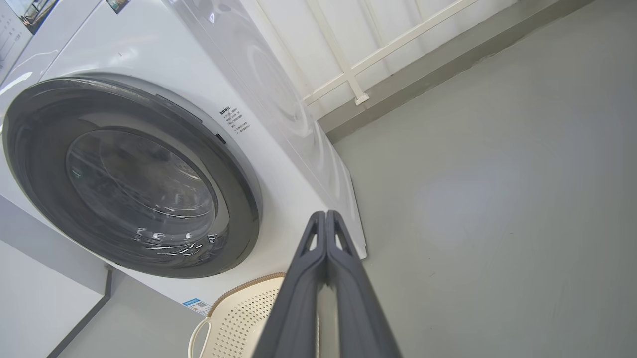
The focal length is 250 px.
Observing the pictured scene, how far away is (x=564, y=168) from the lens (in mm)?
492

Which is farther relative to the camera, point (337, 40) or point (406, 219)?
point (337, 40)

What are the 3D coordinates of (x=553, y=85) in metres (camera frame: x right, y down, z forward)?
(0.681, -0.261, 0.672)

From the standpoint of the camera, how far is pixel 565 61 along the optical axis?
708mm

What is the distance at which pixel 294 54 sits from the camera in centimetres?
105.4

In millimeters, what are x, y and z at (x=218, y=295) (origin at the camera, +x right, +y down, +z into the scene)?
(-275, 335, 678)

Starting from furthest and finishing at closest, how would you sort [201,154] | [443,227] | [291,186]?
[443,227], [291,186], [201,154]

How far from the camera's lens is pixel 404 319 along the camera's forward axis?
46.3 cm

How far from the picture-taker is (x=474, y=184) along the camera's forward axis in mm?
593

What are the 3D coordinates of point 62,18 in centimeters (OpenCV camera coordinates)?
(-34.2, -21.3, 30.5)

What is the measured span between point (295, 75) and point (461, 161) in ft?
2.538

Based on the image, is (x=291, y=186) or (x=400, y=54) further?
(x=400, y=54)

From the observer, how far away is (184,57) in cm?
33.2

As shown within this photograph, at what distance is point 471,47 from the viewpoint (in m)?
0.971

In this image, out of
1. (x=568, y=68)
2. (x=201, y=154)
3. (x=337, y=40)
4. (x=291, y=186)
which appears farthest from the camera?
(x=337, y=40)

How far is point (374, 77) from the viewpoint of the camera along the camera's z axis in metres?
1.178

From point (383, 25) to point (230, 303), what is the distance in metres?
1.161

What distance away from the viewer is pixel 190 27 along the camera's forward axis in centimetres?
32.2

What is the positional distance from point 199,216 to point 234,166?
0.214m

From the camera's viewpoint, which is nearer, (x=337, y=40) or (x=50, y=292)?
(x=337, y=40)

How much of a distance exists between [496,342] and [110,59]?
70.9 cm

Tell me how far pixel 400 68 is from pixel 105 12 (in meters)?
1.140

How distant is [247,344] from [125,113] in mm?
599
